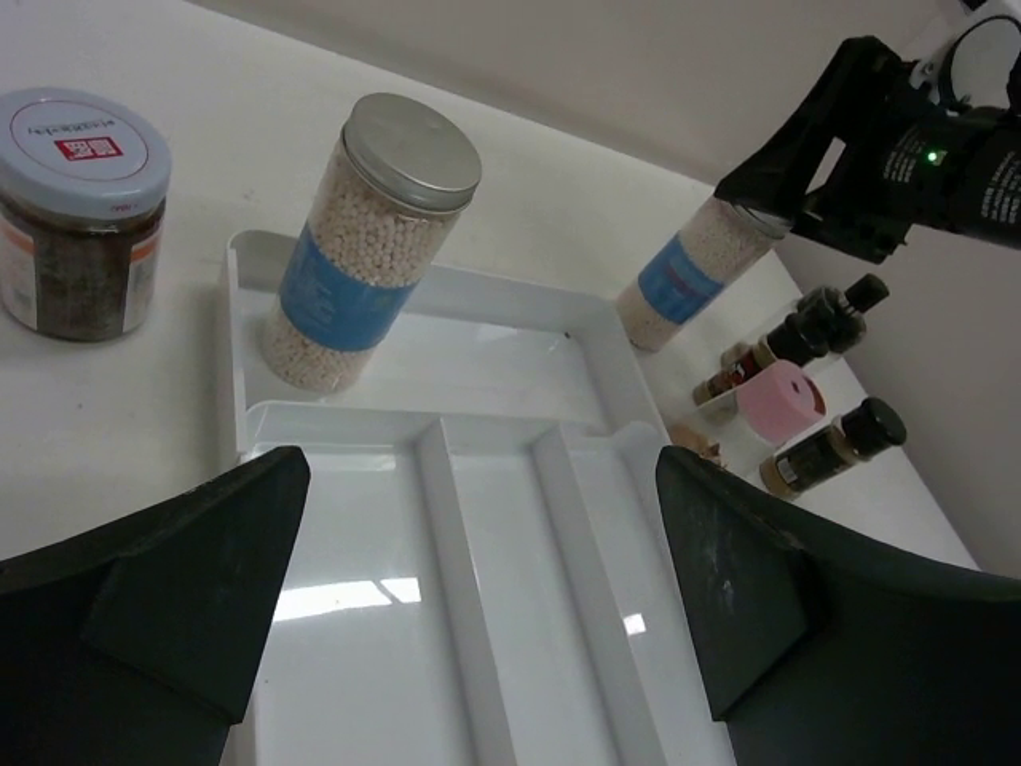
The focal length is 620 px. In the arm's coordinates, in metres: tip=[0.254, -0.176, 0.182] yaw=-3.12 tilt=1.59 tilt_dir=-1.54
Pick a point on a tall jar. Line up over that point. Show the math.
Tall jar: at (402, 176)
Where the gripper would land: (288, 657)
Offset right in the picture ~ -0.027 m (as if seen from straight overhead; perspective puts the point's pixel right of the landing spot)
Offset up in the picture ~ 0.131 m
Picture right, in the arm's axes = (cos(yaw), sin(yaw)) = (cos(-3.12), sin(-3.12)) = (-1.000, -0.022)
Picture up, in the arm's axes = (-sin(yaw), cos(yaw)) = (0.022, -1.000)
Move = offset right * picture right + offset up * picture up = -0.027 * (-1.000, -0.022) + 0.131 * (0.022, -1.000) = (0.030, -0.130) m
Target = tip + move = (0.254, -0.176) + (0.030, -0.130) = (0.284, -0.306) m
Length of the move = sqrt(0.030**2 + (-0.130)**2) = 0.133 m
Lined up before moving (within 0.02 m)? 0.133 >= 0.02, so no
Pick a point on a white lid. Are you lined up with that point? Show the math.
White lid: at (80, 155)
Where the gripper would land: (288, 657)
Offset right in the picture ~ -0.136 m
Offset up in the picture ~ 0.136 m
Picture right, in the arm's axes = (cos(yaw), sin(yaw)) = (cos(-3.12), sin(-3.12)) = (-1.000, -0.022)
Picture up, in the arm's axes = (-sin(yaw), cos(yaw)) = (0.022, -1.000)
Move = offset right * picture right + offset up * picture up = -0.136 * (-1.000, -0.022) + 0.136 * (0.022, -1.000) = (0.139, -0.133) m
Target = tip + move = (0.254, -0.176) + (0.139, -0.133) = (0.393, -0.309) m
Length of the move = sqrt(0.139**2 + (-0.133)**2) = 0.192 m
Lined up (within 0.02 m)? 0.192 >= 0.02, so no
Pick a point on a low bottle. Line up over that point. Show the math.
Low bottle: at (870, 430)
Where the gripper would land: (288, 657)
Offset right in the picture ~ 0.353 m
Offset up in the picture ~ 0.185 m
Picture right, in the arm's axes = (cos(yaw), sin(yaw)) = (cos(-3.12), sin(-3.12)) = (-1.000, -0.022)
Picture up, in the arm's axes = (-sin(yaw), cos(yaw)) = (0.022, -1.000)
Move = offset right * picture right + offset up * picture up = 0.353 * (-1.000, -0.022) + 0.185 * (0.022, -1.000) = (-0.349, -0.193) m
Target = tip + move = (0.254, -0.176) + (-0.349, -0.193) = (-0.095, -0.369) m
Length of the move = sqrt((-0.349)**2 + (-0.193)**2) = 0.399 m
Lined up before moving (within 0.02 m)? 0.399 >= 0.02, so no
